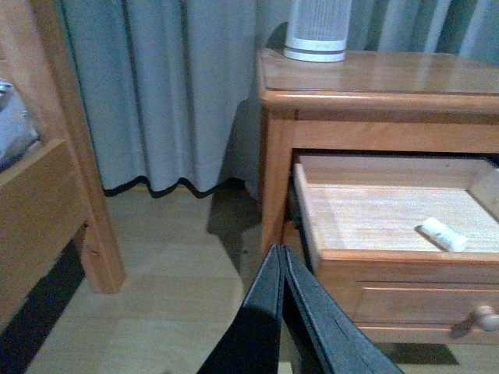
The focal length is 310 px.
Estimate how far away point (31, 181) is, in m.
0.43
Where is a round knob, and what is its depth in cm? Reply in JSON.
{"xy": [486, 317], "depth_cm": 32.2}
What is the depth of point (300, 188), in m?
0.43
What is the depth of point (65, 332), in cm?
63.2
